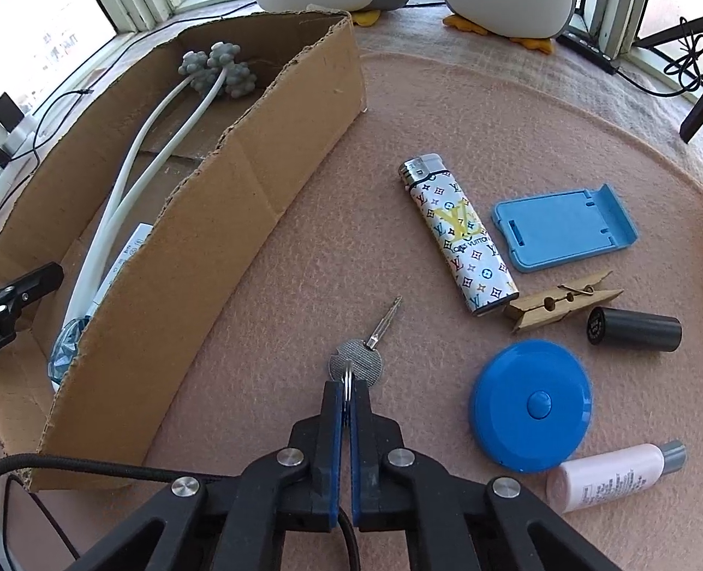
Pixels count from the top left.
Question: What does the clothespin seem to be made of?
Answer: Wood, with a metal spring.

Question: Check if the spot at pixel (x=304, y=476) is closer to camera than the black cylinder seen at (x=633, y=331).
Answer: Yes.

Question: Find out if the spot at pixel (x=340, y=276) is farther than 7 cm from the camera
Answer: Yes.

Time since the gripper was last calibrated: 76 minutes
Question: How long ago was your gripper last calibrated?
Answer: 76 minutes ago.

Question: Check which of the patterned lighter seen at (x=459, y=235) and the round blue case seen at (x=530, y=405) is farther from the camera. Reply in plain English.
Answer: Probably the patterned lighter.

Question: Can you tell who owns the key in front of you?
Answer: No, I can't tell who owns the key from what I see.

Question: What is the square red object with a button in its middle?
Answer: It's round and blue, not square and red.

